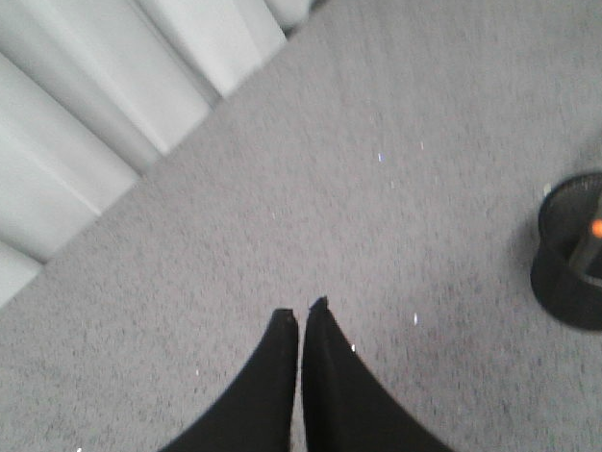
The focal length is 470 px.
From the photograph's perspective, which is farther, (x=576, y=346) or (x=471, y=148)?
(x=471, y=148)

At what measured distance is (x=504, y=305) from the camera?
0.409 m

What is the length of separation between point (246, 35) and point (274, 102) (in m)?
0.093

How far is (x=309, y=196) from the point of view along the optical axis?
0.524 meters

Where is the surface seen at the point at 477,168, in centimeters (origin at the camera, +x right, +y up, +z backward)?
(17.9, 5.8, -48.2)

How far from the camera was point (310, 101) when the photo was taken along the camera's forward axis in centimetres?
59.6

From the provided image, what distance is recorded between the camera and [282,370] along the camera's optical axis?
0.085 m

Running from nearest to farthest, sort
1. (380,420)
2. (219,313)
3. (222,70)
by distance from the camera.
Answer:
(380,420), (219,313), (222,70)

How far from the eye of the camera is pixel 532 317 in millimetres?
398

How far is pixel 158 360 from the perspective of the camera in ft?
1.557

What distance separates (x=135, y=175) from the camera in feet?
1.994

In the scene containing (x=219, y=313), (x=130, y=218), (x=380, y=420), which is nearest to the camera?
(x=380, y=420)

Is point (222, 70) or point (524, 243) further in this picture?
point (222, 70)

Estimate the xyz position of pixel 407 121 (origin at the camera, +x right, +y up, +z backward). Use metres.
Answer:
(0.121, 0.119, -0.538)

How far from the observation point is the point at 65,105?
20.21 inches

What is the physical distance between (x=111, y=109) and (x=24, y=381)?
1.008 feet

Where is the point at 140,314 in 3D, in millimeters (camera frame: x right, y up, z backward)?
(-169, -93, -506)

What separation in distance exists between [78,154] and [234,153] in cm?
17.4

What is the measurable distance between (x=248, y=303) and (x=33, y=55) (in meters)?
0.325

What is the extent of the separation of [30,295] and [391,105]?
1.569 ft

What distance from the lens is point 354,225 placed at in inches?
19.25

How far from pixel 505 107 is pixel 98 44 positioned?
16.95 inches

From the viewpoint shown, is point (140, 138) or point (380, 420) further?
point (140, 138)
